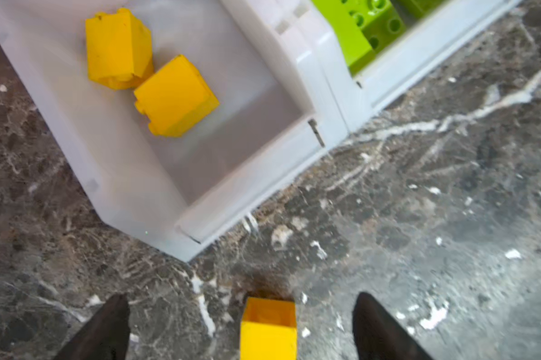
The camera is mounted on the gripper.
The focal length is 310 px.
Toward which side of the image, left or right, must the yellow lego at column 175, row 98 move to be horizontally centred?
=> right
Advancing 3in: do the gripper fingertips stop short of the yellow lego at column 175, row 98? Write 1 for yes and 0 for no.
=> 1
